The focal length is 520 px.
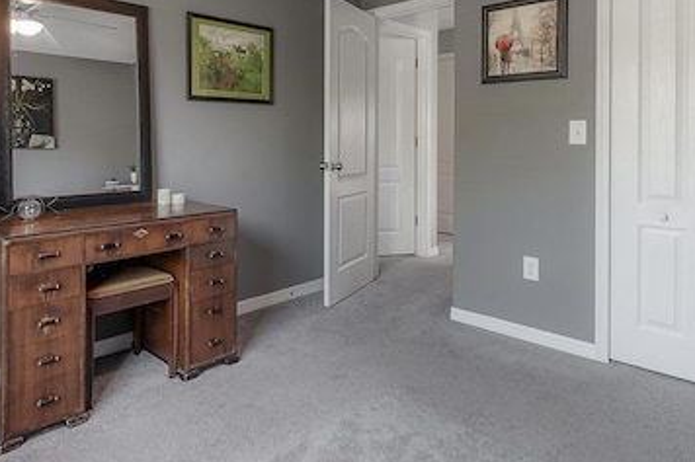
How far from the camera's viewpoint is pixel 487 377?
2708 millimetres

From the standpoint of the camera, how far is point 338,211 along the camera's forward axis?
141 inches

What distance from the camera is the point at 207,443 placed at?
6.61 feet

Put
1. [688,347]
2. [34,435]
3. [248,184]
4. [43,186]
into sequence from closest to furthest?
[34,435], [43,186], [688,347], [248,184]

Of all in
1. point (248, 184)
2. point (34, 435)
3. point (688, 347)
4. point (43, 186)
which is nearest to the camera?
point (34, 435)

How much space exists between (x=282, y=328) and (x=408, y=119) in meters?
2.87

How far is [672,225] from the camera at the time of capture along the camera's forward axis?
2712 mm

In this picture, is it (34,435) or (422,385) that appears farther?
(422,385)

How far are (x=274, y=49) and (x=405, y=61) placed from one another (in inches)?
83.6

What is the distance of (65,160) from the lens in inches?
93.8

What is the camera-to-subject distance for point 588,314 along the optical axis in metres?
2.99

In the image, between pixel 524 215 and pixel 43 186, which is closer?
pixel 43 186

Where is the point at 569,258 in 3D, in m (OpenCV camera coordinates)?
(1.17, 0.12, 3.00)

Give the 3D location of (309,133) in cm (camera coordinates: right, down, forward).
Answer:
(-30, -74, 374)

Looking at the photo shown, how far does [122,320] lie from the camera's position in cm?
275

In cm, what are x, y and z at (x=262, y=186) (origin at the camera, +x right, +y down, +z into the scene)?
(-60, -32, 345)

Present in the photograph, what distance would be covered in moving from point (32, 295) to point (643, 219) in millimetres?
2812

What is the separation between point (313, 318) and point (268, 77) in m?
1.62

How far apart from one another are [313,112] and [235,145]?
0.77m

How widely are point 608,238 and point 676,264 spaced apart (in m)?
0.30

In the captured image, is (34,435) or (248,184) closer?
(34,435)

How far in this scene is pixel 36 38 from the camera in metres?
2.19

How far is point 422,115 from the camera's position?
5.32m
